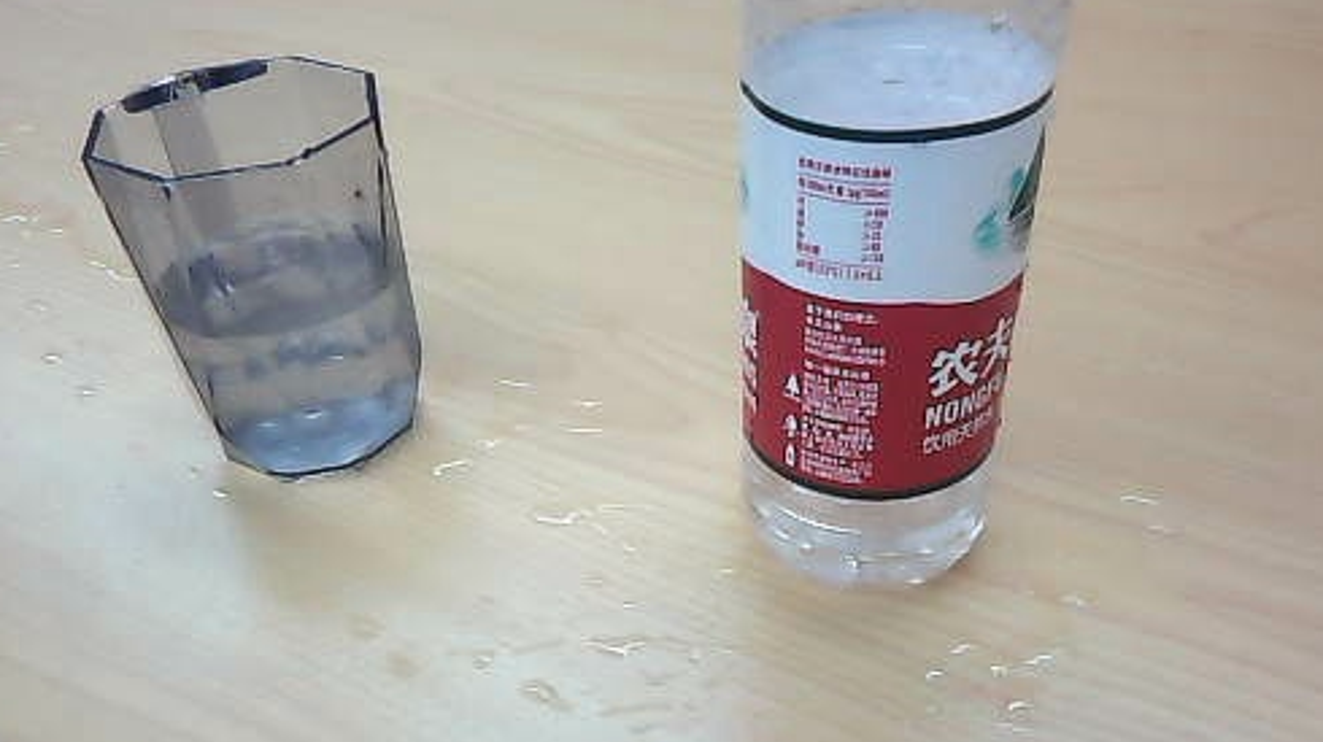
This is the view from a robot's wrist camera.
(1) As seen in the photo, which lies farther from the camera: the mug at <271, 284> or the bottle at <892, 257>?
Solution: the mug
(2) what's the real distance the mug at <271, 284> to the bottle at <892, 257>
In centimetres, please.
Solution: 17.1 centimetres
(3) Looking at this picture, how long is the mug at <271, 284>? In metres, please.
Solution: 0.123 metres
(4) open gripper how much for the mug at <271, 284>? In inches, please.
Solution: 2.8 inches
